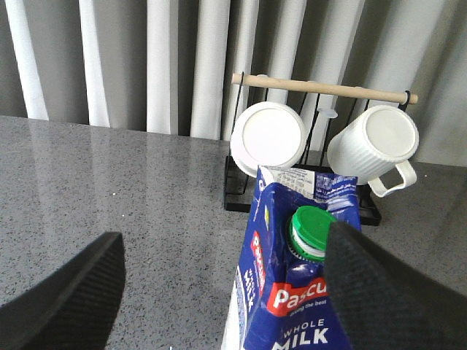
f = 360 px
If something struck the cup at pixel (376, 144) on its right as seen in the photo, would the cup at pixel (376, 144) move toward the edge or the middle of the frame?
the middle
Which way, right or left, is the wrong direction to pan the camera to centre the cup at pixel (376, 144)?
left
